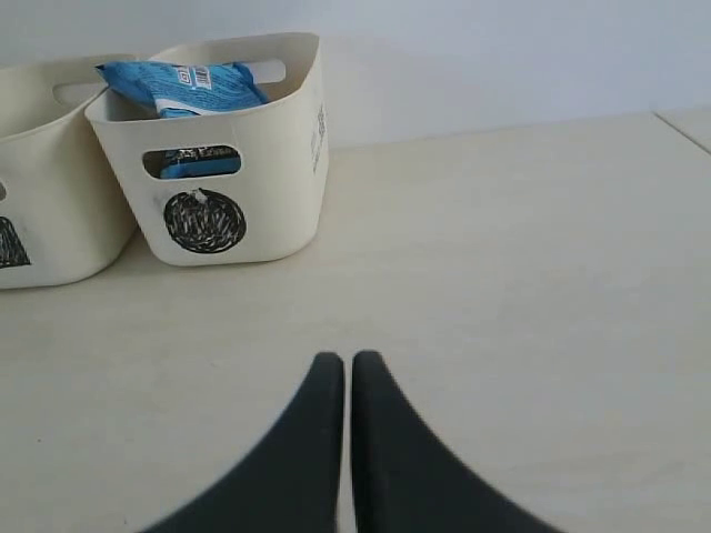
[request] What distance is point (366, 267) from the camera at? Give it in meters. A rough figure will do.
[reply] about 0.46 meters
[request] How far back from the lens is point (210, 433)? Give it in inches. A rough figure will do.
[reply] about 13 inches
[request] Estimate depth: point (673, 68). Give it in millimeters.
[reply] about 630 millimeters
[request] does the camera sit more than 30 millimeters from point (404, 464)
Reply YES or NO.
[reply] YES
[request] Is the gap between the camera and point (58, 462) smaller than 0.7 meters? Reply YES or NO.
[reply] YES
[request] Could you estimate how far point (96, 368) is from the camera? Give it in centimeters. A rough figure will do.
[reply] about 40 centimeters
